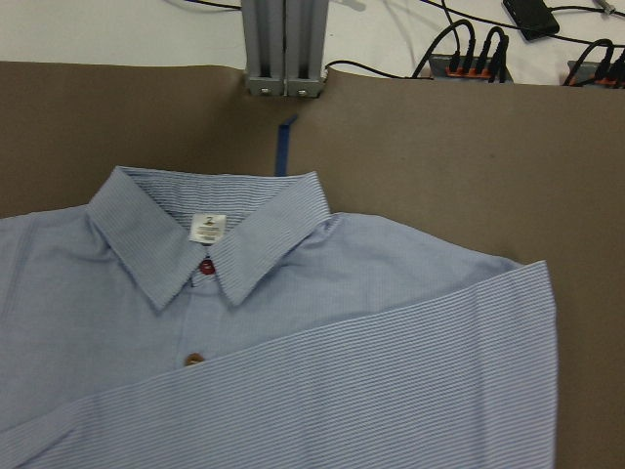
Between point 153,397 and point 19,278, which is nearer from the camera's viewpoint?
point 153,397

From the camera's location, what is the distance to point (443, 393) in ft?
1.07

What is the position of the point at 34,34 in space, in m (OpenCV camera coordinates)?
(-0.342, -0.243, 0.551)

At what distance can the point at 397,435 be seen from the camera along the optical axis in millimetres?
313

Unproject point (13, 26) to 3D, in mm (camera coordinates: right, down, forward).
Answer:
(-371, -255, 554)

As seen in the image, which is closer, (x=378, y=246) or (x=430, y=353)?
(x=430, y=353)

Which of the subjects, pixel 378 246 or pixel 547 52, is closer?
pixel 378 246

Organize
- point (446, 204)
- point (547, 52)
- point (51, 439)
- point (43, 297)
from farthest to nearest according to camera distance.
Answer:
1. point (547, 52)
2. point (446, 204)
3. point (43, 297)
4. point (51, 439)

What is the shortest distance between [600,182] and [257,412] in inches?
13.51

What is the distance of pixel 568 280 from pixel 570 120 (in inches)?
6.10

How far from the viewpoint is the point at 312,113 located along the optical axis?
0.40m

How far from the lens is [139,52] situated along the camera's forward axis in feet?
1.80

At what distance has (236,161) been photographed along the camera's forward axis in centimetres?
38.3

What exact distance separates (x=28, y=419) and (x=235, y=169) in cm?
23.3

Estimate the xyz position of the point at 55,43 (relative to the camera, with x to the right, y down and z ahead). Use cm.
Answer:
(-31.5, -23.1, 54.8)

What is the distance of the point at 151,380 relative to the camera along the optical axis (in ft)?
1.04

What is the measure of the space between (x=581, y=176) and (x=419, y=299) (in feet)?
0.61

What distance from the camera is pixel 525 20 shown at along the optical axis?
57.8 centimetres

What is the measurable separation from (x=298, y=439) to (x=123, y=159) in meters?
0.26

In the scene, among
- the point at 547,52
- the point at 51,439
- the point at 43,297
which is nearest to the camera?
the point at 51,439

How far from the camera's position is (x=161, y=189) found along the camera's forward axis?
370 mm

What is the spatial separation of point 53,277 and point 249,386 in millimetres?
170

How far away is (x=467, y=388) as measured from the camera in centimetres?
32.6
